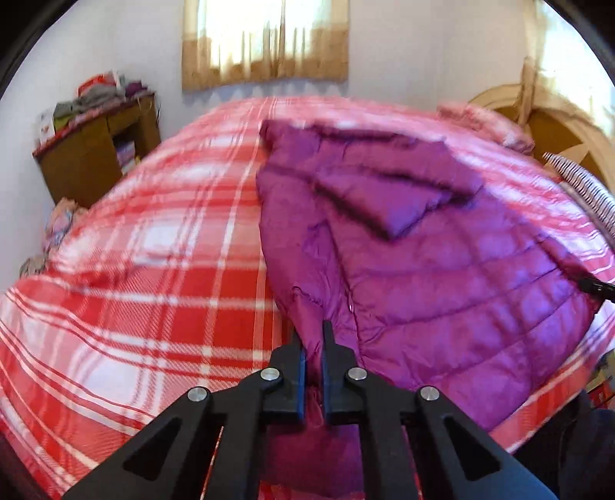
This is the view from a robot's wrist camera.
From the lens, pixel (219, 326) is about 16.5 cm away.
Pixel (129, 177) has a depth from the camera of 35.1 cm.
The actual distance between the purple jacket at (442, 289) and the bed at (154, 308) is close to 25.0 cm.
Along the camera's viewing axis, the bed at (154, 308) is 17.0 cm out.
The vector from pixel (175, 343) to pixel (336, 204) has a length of 21.0 cm.
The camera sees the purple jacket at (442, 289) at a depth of 18.2 cm.
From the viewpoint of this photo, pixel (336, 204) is 25.5 cm away.
